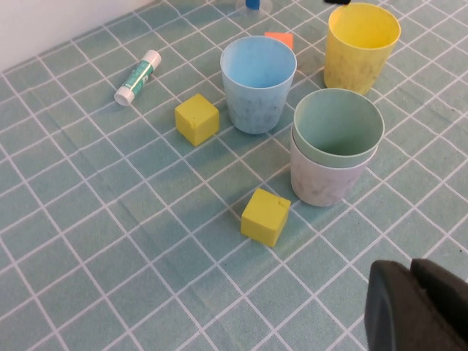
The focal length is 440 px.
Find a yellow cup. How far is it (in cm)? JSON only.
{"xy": [364, 31], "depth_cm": 51.9}
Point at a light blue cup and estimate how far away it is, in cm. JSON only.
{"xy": [259, 65], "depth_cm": 48.7}
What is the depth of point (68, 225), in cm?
43.8
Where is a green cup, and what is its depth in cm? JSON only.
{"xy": [338, 127], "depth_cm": 42.9}
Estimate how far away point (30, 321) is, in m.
0.39
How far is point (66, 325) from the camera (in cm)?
38.4
